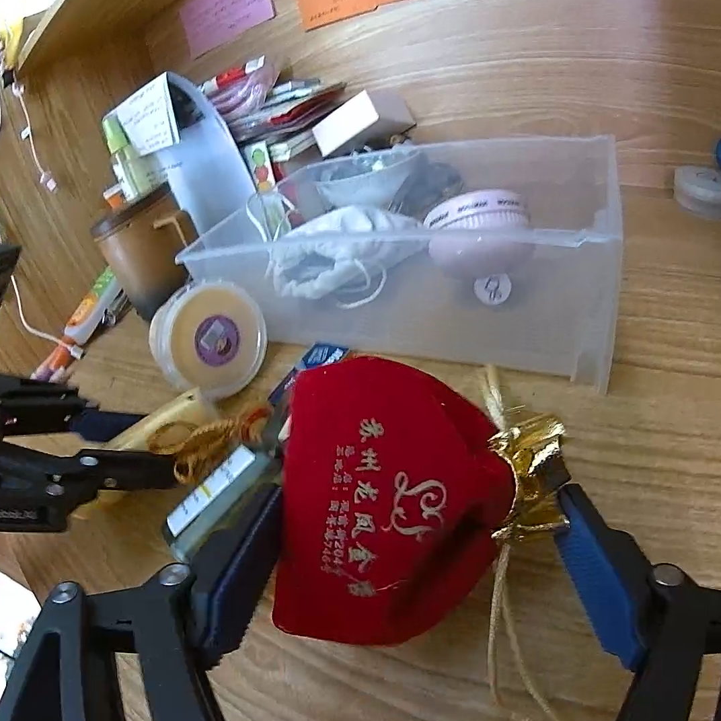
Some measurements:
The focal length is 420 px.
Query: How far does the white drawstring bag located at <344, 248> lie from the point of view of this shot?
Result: 17.4 cm
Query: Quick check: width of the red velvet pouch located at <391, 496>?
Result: 5.8 cm
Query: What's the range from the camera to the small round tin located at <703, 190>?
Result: 25.6 cm
